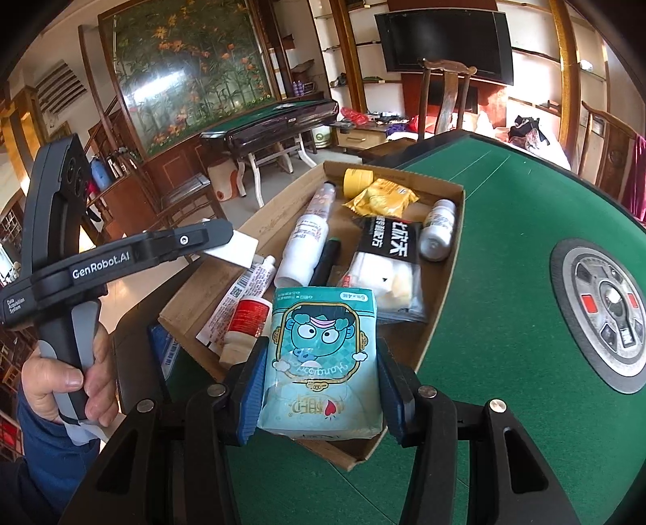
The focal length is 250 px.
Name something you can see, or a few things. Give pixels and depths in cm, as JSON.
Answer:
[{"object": "tabletop", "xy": [505, 194], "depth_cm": 29.2}, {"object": "dark pen", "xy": [327, 259], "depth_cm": 22.4}, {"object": "teal packet", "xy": [321, 364], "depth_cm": 10.2}, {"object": "black-and-white pouch", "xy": [388, 263], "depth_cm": 17.4}]

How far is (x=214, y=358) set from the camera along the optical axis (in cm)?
19.3

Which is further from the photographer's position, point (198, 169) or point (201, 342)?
point (198, 169)

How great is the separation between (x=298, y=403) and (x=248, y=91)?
10.849 ft

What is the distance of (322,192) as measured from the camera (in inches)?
11.70

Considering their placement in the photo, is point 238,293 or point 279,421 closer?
point 279,421

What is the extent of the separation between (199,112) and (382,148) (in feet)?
7.283

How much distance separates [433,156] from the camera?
415mm

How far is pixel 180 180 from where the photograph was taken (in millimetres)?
2260

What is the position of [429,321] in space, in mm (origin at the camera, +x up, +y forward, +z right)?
(-31, 165, 80)

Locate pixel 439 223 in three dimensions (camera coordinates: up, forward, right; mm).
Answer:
(53, 209, 113)

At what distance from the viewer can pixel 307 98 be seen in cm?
259.2

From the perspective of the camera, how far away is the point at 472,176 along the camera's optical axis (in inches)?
13.36

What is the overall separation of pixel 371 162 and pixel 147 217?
260.7 centimetres

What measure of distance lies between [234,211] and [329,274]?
2041mm

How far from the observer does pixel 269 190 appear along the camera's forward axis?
2.158 metres

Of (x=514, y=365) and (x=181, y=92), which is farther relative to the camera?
(x=181, y=92)

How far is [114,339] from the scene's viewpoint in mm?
237
